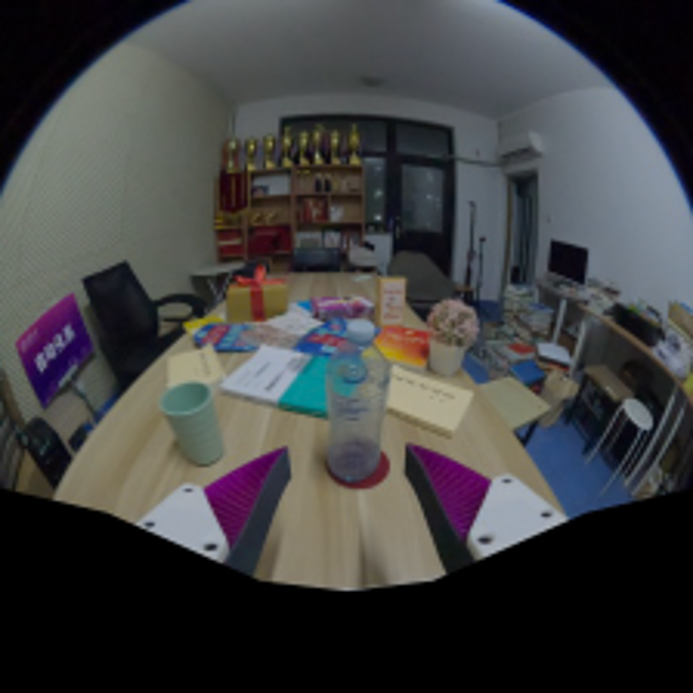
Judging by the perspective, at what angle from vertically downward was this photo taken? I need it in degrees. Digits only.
66
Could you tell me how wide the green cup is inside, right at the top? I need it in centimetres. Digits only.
7.5
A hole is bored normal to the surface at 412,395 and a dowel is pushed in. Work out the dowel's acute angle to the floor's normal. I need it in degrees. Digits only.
3
